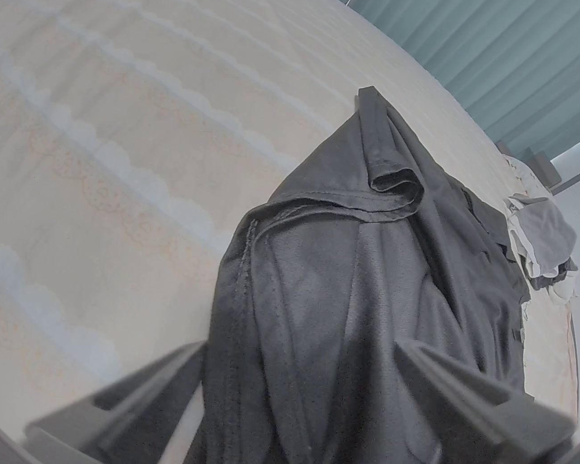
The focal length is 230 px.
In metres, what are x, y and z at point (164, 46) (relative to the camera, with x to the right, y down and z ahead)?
(-0.111, -0.161, 0.155)

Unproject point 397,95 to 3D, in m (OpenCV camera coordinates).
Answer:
(0.194, -0.250, 0.361)

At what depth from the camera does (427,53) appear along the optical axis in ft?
3.38

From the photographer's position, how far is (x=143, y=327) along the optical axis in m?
0.08

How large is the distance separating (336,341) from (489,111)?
1.78 metres

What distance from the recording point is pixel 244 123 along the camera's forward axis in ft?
0.51

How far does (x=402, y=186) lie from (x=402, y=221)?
30 mm

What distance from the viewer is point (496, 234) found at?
0.927ft

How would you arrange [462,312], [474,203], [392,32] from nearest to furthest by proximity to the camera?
1. [462,312]
2. [474,203]
3. [392,32]

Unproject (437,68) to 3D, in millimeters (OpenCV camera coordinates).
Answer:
(886, -993, 1067)

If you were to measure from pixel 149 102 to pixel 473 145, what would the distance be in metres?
0.80

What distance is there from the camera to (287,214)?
0.432 ft

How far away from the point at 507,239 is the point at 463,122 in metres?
0.61

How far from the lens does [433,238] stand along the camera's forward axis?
0.600 feet

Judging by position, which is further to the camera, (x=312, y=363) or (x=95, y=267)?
(x=312, y=363)

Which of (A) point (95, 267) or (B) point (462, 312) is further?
(B) point (462, 312)

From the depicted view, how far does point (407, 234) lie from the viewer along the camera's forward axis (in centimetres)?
18.0

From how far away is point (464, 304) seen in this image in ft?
0.58

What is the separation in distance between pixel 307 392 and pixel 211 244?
0.282 ft

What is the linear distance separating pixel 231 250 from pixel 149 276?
0.04 metres

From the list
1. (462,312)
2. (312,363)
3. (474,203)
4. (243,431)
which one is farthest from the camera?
(474,203)

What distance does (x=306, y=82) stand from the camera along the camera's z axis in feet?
0.73

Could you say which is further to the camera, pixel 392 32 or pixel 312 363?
pixel 392 32
